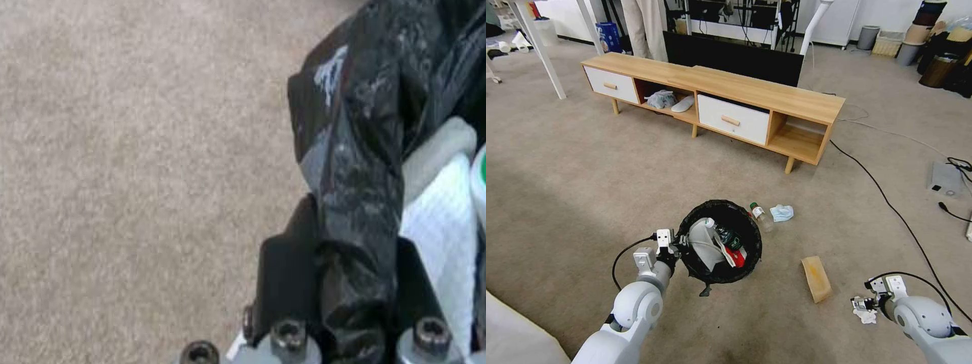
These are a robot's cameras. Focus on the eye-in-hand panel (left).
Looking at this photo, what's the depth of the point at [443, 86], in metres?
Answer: 0.139 m or so.
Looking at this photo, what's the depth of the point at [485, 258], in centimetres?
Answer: It's about 15.0 cm away.
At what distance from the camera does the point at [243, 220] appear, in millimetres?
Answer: It's about 522 mm away.
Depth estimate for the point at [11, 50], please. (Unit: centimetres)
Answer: Around 59.4 cm.
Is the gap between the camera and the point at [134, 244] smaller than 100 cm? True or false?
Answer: true
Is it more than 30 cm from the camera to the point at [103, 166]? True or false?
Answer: true
